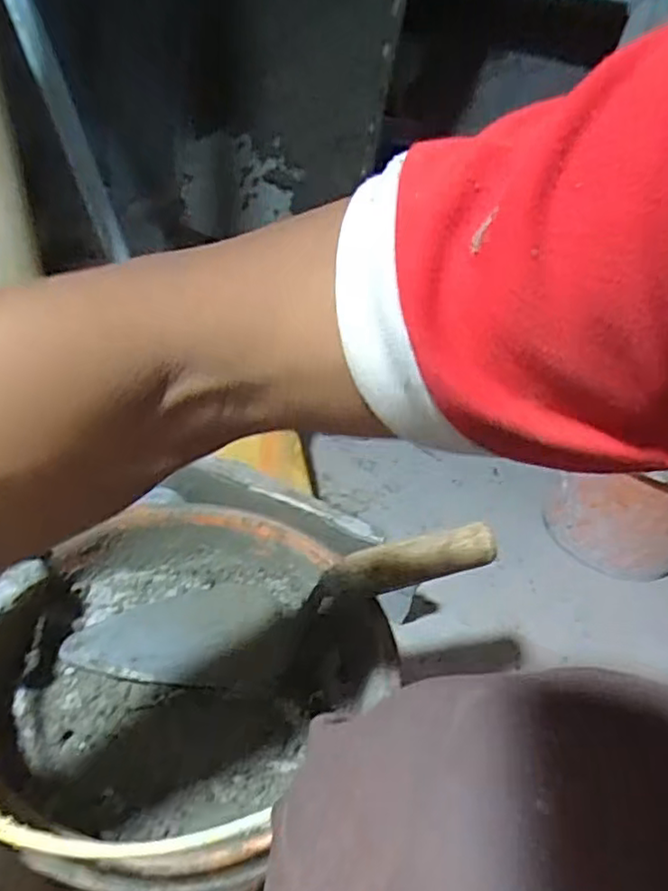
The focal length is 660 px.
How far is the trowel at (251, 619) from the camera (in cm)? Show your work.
Endpoints: (61, 661), (497, 554)
Actual span ≈ 32.4 cm
Span in the image = √((497 - 61)² + (661 - 554)²) = 449 px
Depth = focal length · actual span / span in the image = 660 · 32.4 / 449 = 47.6 cm
